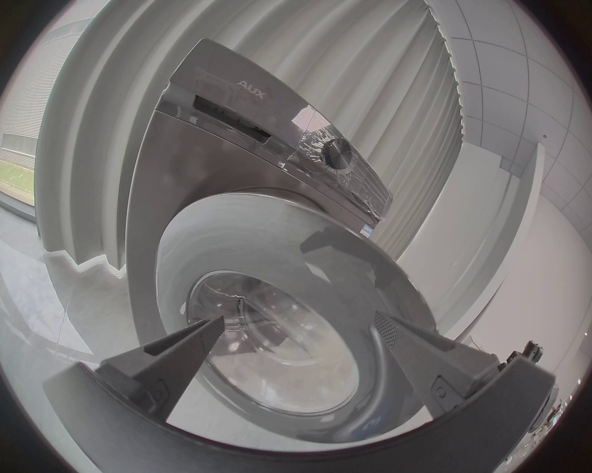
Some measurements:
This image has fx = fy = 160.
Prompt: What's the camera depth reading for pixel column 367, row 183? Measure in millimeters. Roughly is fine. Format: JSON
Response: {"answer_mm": 361}

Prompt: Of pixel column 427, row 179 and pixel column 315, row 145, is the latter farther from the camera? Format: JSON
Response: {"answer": false}

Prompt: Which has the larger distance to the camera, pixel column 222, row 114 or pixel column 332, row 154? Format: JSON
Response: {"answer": "pixel column 332, row 154"}

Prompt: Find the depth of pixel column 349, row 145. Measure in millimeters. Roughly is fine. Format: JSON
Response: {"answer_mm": 298}

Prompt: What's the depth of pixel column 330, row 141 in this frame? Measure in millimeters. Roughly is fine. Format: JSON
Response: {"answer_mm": 262}

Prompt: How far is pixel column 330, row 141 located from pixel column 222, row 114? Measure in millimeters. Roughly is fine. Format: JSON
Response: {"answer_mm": 186}

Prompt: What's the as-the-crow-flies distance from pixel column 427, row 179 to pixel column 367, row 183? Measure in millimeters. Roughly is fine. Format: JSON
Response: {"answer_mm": 1680}

